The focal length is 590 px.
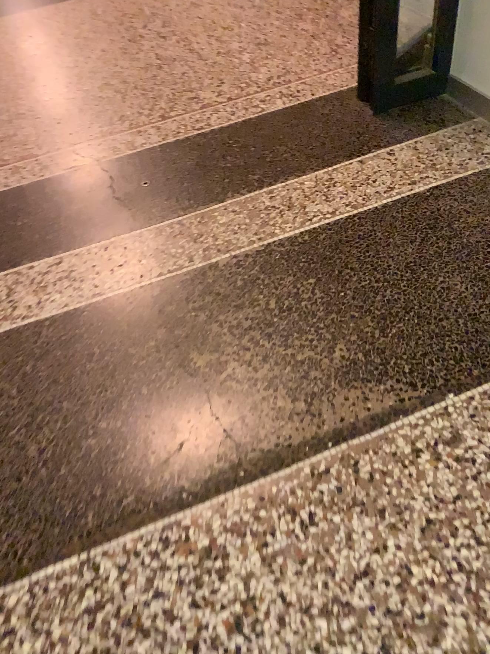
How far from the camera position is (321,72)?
271cm

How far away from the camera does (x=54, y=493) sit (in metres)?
1.32

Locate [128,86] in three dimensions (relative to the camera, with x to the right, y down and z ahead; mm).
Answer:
(-560, -1164, 2838)

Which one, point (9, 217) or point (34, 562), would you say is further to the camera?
point (9, 217)

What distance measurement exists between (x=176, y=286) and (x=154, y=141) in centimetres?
93

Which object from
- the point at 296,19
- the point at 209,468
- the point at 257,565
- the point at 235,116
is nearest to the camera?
the point at 257,565

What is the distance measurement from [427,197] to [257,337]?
0.80 meters

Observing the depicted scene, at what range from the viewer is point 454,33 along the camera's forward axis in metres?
2.17

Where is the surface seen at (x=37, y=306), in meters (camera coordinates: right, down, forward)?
(-0.62, -0.06, 1.77)

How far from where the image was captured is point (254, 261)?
1797mm

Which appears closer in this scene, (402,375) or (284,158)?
(402,375)

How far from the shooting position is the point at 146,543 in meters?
1.21

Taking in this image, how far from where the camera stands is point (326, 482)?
1266 mm

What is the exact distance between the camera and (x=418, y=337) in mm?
1511

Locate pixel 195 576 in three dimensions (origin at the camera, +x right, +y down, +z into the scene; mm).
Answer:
(-96, 489, 1170)

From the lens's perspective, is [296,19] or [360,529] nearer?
[360,529]

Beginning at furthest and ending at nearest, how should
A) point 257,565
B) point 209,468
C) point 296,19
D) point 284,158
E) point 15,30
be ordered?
1. point 15,30
2. point 296,19
3. point 284,158
4. point 209,468
5. point 257,565

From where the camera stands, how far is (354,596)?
1111mm

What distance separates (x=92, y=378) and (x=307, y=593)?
75 centimetres

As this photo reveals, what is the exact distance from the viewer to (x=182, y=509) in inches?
49.7

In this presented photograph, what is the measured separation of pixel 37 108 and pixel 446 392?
234 centimetres

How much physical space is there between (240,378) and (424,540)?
56 cm

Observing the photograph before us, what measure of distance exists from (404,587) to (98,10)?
12.4 feet
